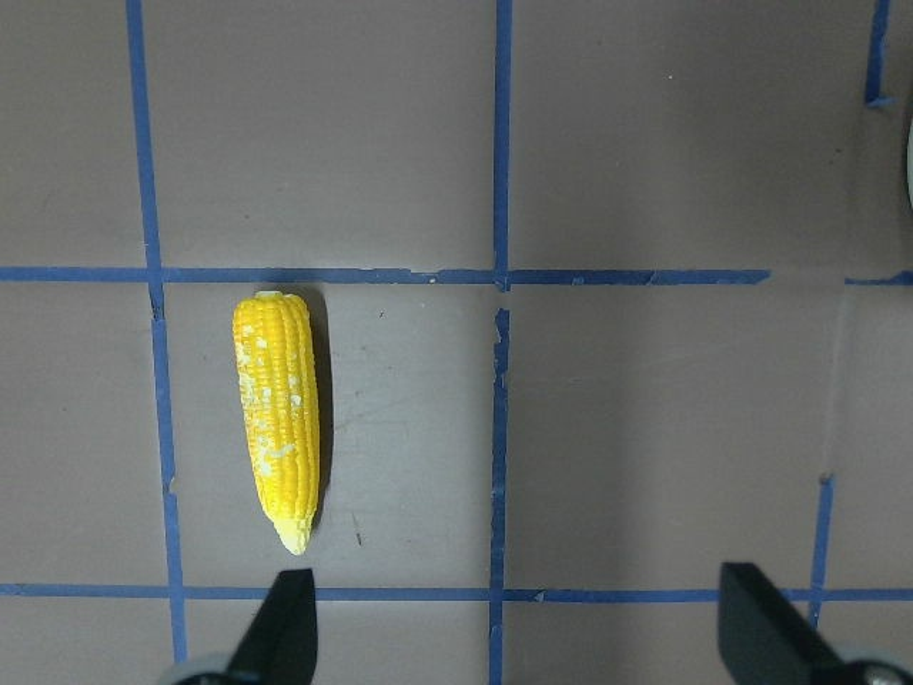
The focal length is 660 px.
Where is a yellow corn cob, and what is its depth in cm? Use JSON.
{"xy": [274, 348], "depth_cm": 43.7}
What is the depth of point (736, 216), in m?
0.45
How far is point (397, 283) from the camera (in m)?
0.46
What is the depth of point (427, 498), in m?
0.49
